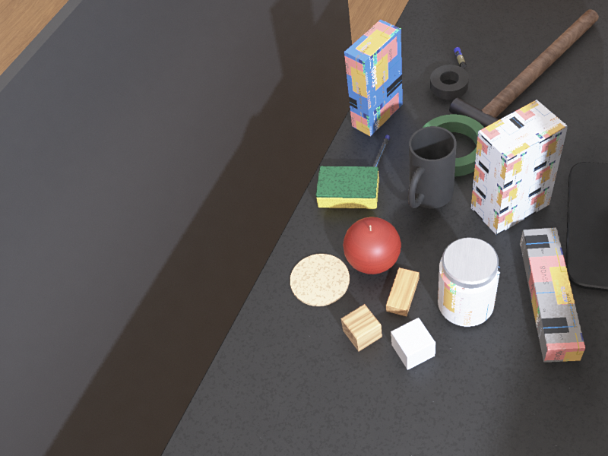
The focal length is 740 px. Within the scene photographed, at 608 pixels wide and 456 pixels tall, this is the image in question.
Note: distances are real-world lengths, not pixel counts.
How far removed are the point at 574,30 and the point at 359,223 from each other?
1.824 ft

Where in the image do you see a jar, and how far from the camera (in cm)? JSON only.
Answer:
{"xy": [468, 281], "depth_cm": 90.0}

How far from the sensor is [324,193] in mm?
1110

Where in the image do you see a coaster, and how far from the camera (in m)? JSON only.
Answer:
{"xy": [319, 280], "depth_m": 1.055}

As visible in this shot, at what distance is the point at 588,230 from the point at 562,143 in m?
0.145

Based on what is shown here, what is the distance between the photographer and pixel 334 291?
104.1cm

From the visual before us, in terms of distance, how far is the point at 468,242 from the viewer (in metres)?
0.933

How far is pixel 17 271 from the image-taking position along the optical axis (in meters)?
1.051

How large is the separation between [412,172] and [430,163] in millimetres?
49

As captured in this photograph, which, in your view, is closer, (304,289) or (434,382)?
(434,382)

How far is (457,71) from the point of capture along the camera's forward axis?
124.1 cm

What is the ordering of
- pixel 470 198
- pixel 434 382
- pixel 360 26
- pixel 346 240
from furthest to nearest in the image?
pixel 360 26 > pixel 470 198 > pixel 346 240 > pixel 434 382

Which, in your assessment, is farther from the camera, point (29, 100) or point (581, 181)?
point (581, 181)

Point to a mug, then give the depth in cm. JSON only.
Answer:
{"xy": [432, 172], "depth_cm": 104.0}

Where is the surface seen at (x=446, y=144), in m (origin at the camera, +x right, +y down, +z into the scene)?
(0.206, -0.121, 1.070)

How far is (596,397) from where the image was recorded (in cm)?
91.0

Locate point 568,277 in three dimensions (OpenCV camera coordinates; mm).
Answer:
(347, 64, 971)

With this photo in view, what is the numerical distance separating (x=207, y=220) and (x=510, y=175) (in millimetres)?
752

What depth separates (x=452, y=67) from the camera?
4.097 ft

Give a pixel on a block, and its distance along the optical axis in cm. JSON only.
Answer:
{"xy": [402, 292], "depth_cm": 101.0}

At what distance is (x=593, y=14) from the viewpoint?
1.273m
